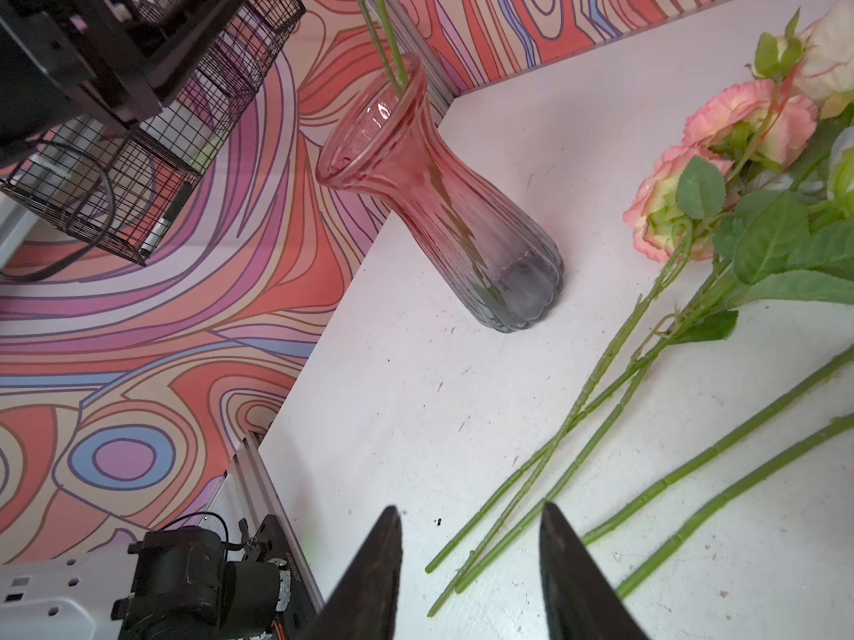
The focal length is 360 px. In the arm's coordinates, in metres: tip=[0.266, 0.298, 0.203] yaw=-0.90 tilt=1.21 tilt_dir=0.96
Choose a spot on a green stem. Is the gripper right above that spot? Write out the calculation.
Green stem: at (844, 423)
Where the gripper would land: (647, 567)
Gap right in the picture ~ 0.117 m
Gap up in the picture ~ 0.054 m
Picture right, in the arm's axes = (cos(yaw), sin(yaw)) = (cos(-0.90), sin(-0.90)) = (0.622, -0.783)
Picture up, in the arm's axes = (-sin(yaw), cos(yaw)) = (0.783, 0.622)
Move = gap right * picture right + gap up * picture up = 0.117 * (0.622, -0.783) + 0.054 * (0.783, 0.622) = (0.115, -0.058) m
Target = tip + move = (0.266, 0.298) + (0.115, -0.058) = (0.381, 0.240) m
Length of the move = sqrt(0.115**2 + (-0.058)**2) = 0.129 m
Lined up (within 0.02 m)? 0.129 >= 0.02, so no
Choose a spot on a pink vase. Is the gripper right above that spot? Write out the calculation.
Pink vase: at (385, 156)
Where the gripper would land: (647, 567)
Gap right in the picture ~ -0.039 m
Gap up in the picture ~ 0.182 m
Picture right, in the arm's axes = (cos(yaw), sin(yaw)) = (cos(-0.90), sin(-0.90)) = (0.622, -0.783)
Picture up, in the arm's axes = (-sin(yaw), cos(yaw)) = (0.783, 0.622)
Move = gap right * picture right + gap up * picture up = -0.039 * (0.622, -0.783) + 0.182 * (0.783, 0.622) = (0.118, 0.144) m
Target = tip + move = (0.266, 0.298) + (0.118, 0.144) = (0.384, 0.442) m
Length of the move = sqrt(0.118**2 + 0.144**2) = 0.186 m
Lined up (within 0.02 m)? 0.186 >= 0.02, so no
